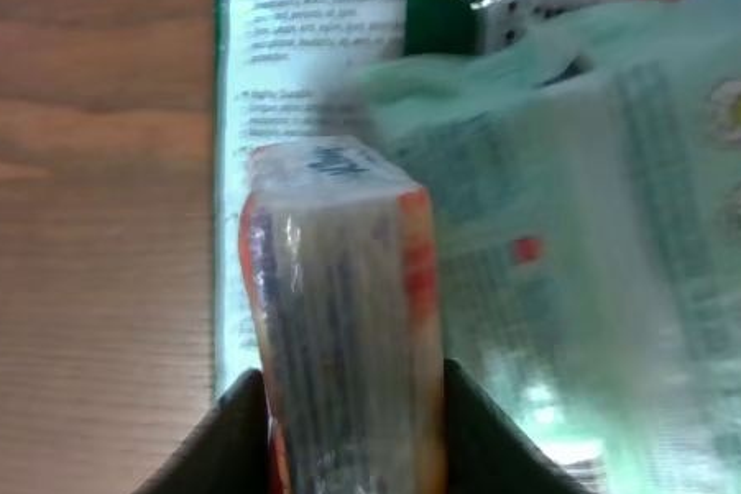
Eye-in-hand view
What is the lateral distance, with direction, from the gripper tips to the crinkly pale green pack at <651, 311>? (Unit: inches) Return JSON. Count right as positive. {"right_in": 2.4}
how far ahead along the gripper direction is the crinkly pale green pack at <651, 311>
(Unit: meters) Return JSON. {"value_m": 0.017}
